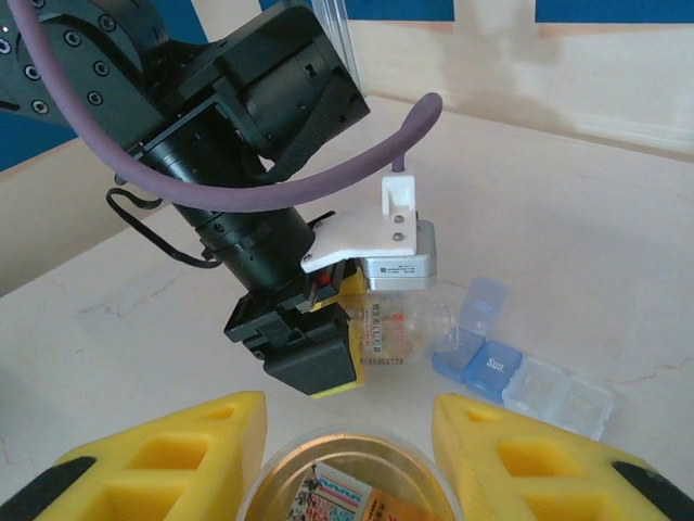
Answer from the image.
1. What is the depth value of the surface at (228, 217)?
23.4 cm
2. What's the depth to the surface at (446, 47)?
62.8 cm
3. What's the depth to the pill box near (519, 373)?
29.0 cm
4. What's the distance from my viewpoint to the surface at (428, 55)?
66.3 cm
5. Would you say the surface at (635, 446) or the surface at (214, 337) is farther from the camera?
The surface at (214, 337)
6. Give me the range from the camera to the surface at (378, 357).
28.9 cm
